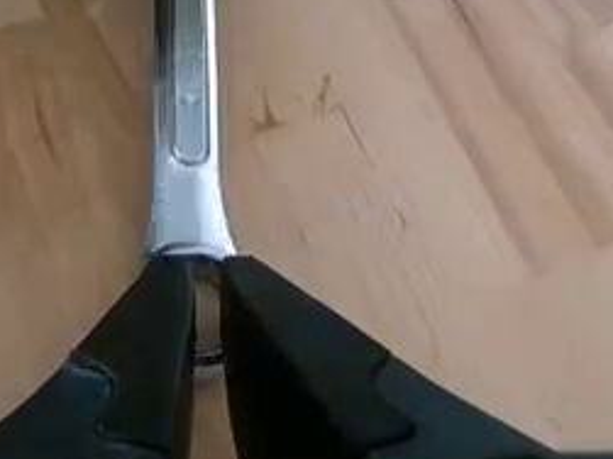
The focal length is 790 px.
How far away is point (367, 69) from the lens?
130mm

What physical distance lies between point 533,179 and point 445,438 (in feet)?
0.24

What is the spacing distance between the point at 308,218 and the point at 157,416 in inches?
2.24

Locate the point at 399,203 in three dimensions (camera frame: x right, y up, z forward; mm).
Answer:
(13, 4, 123)

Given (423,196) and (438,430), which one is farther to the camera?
(423,196)

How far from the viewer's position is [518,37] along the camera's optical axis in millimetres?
141

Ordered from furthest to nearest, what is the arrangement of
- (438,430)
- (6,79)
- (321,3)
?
(321,3), (6,79), (438,430)

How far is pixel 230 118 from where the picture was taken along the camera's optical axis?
11.9 cm

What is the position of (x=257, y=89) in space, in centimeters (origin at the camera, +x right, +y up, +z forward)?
(-0.8, 2.2, 12.2)

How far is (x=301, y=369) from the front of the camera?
0.07 meters

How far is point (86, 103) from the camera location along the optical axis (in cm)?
11.4

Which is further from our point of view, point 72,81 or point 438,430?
point 72,81

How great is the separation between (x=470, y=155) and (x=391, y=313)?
0.03 m

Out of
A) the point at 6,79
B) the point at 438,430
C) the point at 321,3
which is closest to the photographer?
the point at 438,430

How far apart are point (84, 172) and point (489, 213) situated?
2.40 inches

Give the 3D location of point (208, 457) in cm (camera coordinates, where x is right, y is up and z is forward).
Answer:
(-1.3, -2.9, 10.2)

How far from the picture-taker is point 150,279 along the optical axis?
0.10 meters

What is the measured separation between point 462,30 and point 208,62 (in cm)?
4.6

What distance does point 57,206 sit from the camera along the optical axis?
107 millimetres

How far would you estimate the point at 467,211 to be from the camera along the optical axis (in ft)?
0.41

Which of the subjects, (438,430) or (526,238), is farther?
(526,238)

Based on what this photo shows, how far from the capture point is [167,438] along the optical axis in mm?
63

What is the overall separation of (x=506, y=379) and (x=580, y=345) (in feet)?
0.04
